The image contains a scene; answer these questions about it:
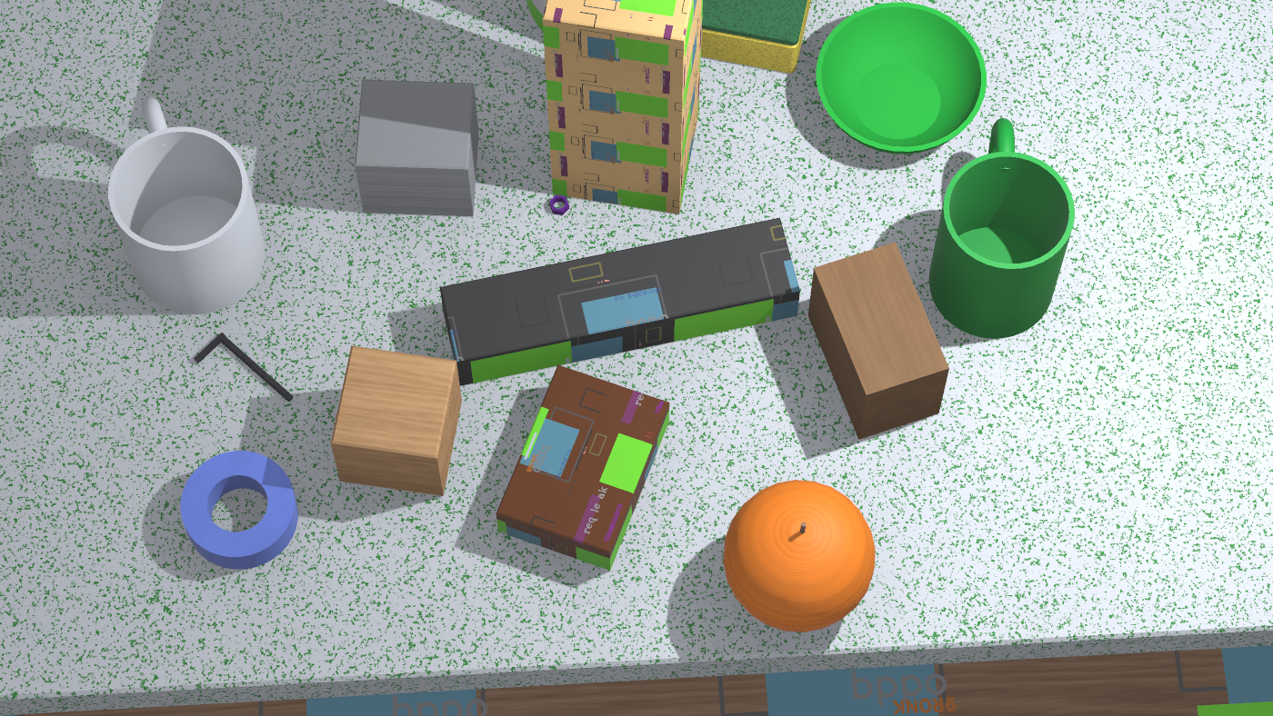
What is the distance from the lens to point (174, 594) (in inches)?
63.03

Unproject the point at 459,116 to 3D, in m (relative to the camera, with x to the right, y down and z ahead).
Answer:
(-0.096, -0.131, 1.650)

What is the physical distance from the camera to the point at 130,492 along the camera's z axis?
1.624 m

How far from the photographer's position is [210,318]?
1.666 metres

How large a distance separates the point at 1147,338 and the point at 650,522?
292 mm

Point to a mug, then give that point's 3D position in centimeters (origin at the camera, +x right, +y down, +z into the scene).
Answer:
(185, 208), at (-25.0, -8.3, 168.8)

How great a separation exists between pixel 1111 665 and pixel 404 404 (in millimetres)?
864

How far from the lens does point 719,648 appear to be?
158.9 centimetres

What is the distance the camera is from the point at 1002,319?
1637 mm

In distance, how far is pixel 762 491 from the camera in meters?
1.567

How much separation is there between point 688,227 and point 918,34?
17.3 cm

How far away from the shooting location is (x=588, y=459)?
5.252 feet

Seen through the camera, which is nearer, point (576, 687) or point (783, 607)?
point (783, 607)

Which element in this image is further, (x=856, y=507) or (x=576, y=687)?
(x=576, y=687)

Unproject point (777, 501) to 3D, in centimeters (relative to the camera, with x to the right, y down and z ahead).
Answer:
(7.2, 7.3, 155.0)

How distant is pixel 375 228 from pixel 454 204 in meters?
0.047

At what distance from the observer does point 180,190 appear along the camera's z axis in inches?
66.22

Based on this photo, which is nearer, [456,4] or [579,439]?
[579,439]
